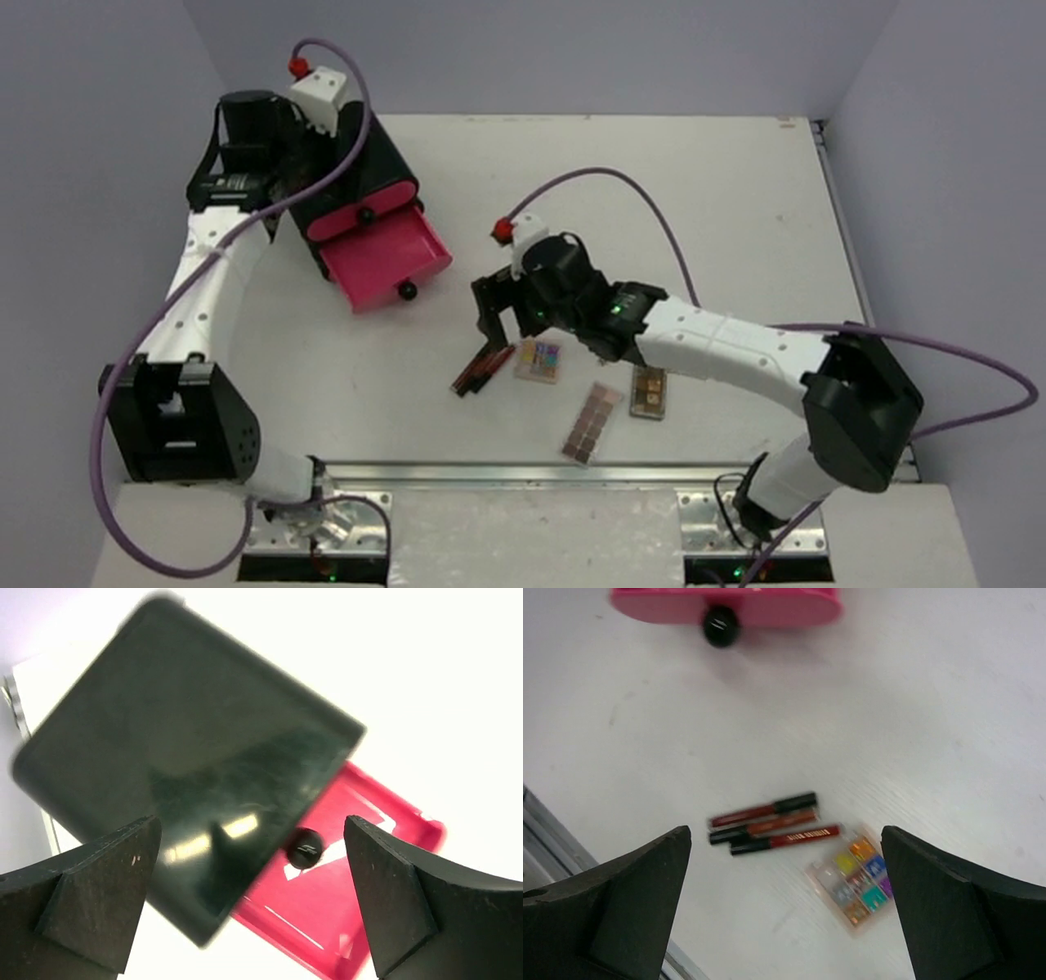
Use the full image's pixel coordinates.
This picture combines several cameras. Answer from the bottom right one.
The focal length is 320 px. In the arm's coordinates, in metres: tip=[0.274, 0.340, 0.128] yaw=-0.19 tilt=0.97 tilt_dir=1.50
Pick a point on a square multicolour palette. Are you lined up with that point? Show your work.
Square multicolour palette: at (856, 882)
Spot straight below the gripper: (813, 829)
Gap right in the image ≈ 0.035 m
Gap up in the image ≈ -0.045 m
Image right, in the arm's axes = (cos(yaw), sin(yaw)) = (cos(-0.19), sin(-0.19)) = (0.982, -0.189)
Image up, in the arm's axes = (-sin(yaw), cos(yaw)) = (0.189, 0.982)
Move = gap right · image right + gap up · image up = 0.035 · (0.982, -0.189) + (-0.045) · (0.189, 0.982) = (0.026, -0.051) m
Target = tip + move = (0.274, 0.340) + (0.026, -0.051) = (0.300, 0.289) m
Distance to move = √(0.026² + (-0.051)²) = 0.057 m
Lined up (within 0.02 m)? 0.057 ≥ 0.02, so no
